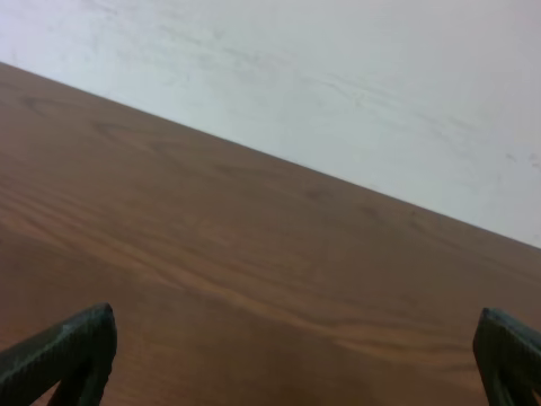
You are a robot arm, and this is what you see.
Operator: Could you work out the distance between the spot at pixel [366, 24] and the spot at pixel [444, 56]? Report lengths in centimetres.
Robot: Straight line: 12 centimetres.
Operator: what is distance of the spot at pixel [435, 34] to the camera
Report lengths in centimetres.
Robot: I'd estimate 50 centimetres.
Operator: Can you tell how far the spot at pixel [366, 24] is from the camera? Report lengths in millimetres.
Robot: 511 millimetres or so.
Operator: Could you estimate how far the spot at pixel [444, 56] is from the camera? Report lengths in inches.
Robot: Roughly 20 inches from the viewpoint.
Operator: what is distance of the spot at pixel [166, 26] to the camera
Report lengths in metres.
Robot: Somewhere near 0.57 metres.
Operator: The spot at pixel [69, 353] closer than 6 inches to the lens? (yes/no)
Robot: Yes.
